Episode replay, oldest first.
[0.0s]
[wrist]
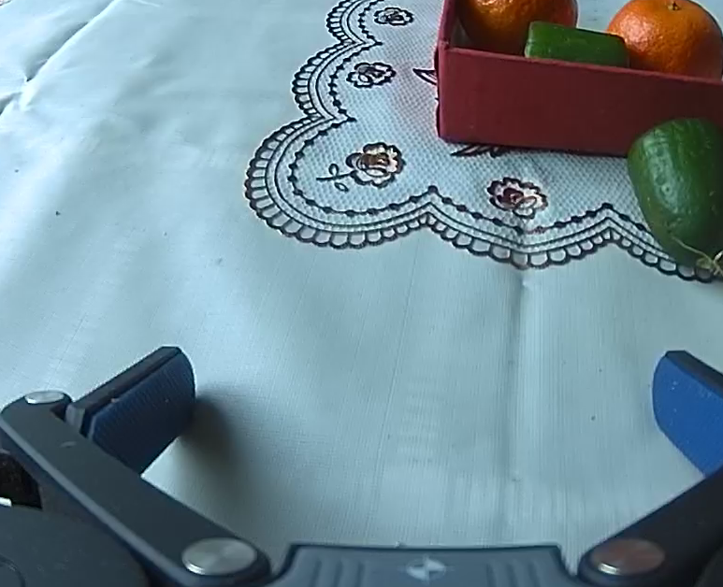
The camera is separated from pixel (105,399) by 11.3 cm.
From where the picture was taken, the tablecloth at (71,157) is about 22.6 cm away.
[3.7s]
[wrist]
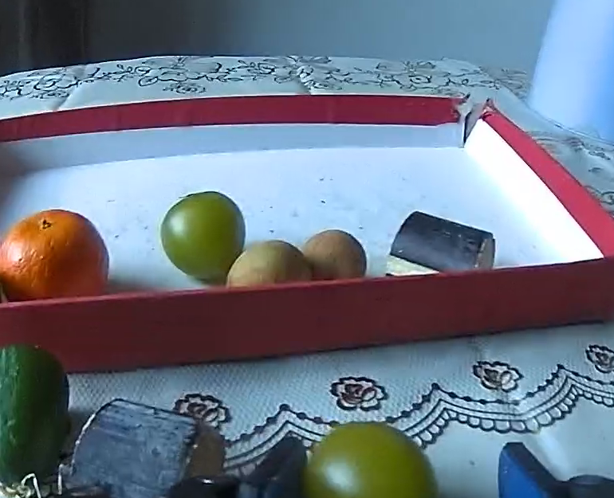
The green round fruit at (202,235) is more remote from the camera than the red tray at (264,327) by 3.5 cm.
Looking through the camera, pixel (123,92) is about 47.0 cm away.
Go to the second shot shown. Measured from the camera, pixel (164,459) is 13.2 cm away.
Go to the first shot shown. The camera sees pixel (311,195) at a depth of 20.6 cm.
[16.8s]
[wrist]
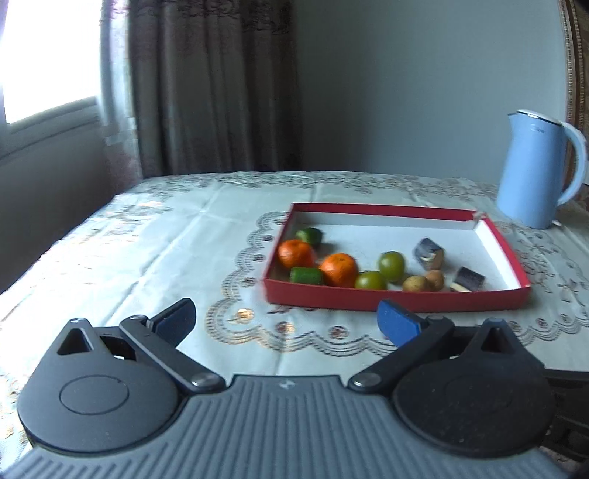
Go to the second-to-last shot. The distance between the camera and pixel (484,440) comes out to 17.8 cm.
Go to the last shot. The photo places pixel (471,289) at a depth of 24.9 cm.
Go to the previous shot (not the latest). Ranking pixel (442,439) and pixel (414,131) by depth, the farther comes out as pixel (414,131).
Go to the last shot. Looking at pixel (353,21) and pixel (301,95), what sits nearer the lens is pixel (353,21).
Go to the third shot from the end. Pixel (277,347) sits 16.9 cm from the camera.
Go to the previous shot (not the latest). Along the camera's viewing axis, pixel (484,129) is 36.7 cm out.
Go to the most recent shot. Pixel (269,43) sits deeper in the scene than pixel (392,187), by 42.5 cm.
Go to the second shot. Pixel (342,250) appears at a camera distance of 23.0 cm.
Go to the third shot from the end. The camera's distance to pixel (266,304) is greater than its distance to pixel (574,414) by 2.8 cm.
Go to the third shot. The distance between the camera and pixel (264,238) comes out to 40.6 cm.
